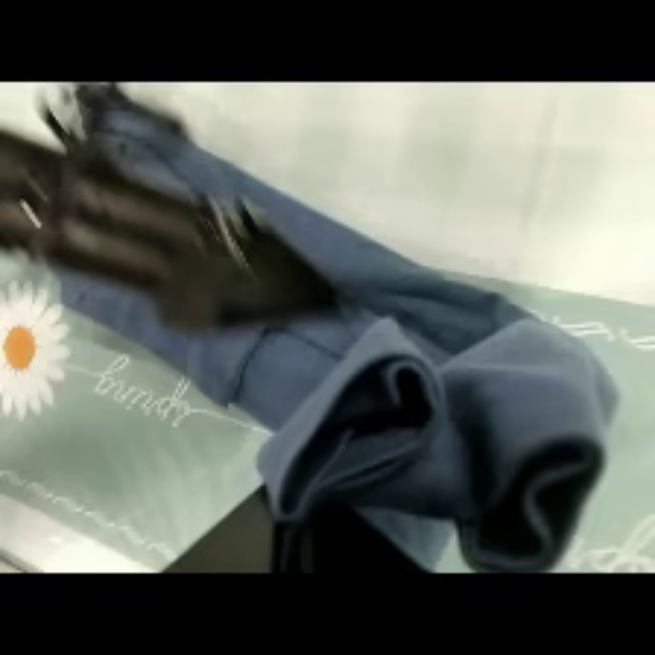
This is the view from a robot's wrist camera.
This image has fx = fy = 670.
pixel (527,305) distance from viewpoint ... 15.7 inches
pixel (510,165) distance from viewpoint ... 15.9 inches
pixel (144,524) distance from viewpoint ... 20.2 inches
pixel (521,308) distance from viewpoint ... 15.8 inches
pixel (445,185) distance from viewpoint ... 16.7 inches
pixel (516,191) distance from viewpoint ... 15.8 inches
